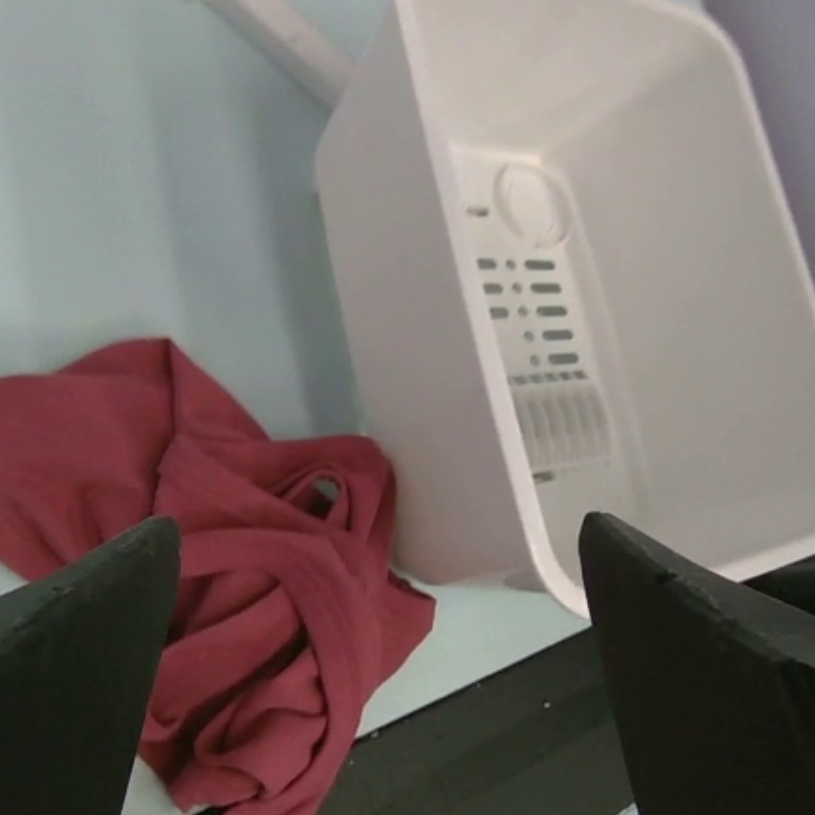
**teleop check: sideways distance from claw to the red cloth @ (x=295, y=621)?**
For the red cloth @ (x=295, y=621): 4.3 cm left.

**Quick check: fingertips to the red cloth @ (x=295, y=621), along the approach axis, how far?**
Around 8.0 cm forward.

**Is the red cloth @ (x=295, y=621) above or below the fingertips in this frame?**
The red cloth @ (x=295, y=621) appears below the fingertips in the frame.

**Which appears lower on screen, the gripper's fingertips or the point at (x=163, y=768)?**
The point at (x=163, y=768) is lower in the image.

